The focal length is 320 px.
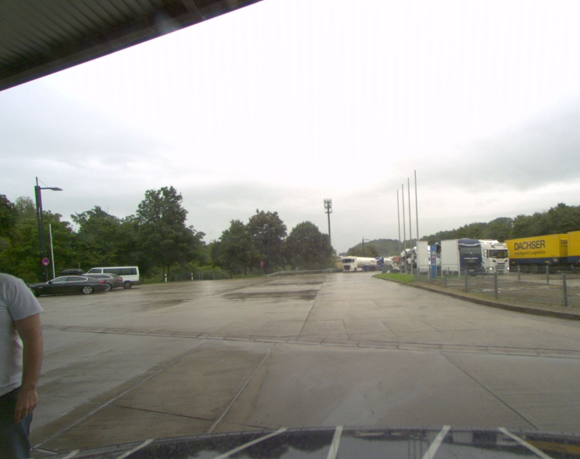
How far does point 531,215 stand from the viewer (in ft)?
172

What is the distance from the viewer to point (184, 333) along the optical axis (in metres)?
8.53

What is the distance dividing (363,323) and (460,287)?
7372mm

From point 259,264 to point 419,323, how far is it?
49.8 m

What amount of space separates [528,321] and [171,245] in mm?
42033

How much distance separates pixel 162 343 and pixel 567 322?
32.0ft

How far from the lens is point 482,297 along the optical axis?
36.3ft

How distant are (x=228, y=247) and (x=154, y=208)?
1334 cm

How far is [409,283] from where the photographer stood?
2063 centimetres

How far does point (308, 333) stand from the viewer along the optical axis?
758 cm

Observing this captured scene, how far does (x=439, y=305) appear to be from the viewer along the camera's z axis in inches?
432

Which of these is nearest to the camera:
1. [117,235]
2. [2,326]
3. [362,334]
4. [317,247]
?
[2,326]

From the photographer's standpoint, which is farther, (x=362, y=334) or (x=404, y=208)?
(x=404, y=208)

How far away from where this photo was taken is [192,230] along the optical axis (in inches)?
1947

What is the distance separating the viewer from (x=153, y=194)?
46660 millimetres

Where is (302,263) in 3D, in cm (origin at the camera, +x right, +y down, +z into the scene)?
(288, 708, 6551)

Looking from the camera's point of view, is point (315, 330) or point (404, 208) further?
point (404, 208)

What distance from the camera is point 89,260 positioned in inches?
1611

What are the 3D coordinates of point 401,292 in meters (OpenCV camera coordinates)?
(6.24, 3.47, 16.67)

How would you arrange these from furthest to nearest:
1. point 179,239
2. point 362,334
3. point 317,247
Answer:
point 317,247, point 179,239, point 362,334

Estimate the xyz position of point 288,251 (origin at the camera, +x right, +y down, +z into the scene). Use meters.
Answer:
(0.01, 4.28, 60.92)

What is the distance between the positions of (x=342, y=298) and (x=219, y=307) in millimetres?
5632

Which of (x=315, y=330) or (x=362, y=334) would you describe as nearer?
(x=362, y=334)
